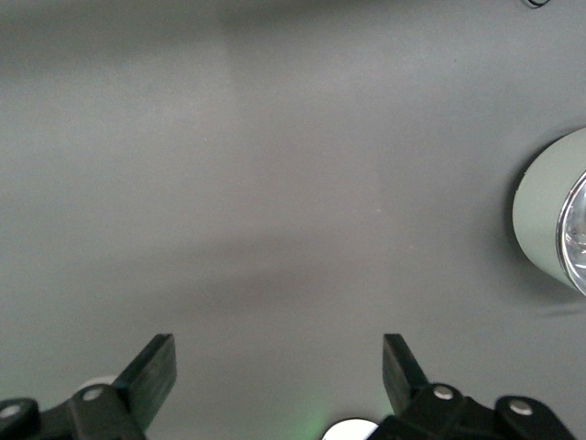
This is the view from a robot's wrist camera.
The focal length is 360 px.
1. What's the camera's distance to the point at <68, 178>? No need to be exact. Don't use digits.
Six hundred thirteen millimetres
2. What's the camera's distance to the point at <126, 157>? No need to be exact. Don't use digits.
Five hundred ninety-six millimetres
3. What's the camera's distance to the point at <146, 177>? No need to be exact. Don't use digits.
Six hundred three millimetres
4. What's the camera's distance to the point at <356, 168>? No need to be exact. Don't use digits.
Five hundred seventy-six millimetres
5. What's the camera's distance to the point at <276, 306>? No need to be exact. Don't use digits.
Six hundred fifty millimetres
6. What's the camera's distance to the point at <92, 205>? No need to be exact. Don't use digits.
Six hundred twenty-four millimetres
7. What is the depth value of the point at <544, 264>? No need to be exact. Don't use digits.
Five hundred twenty-four millimetres
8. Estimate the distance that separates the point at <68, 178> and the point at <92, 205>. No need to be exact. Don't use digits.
Sixty-one millimetres
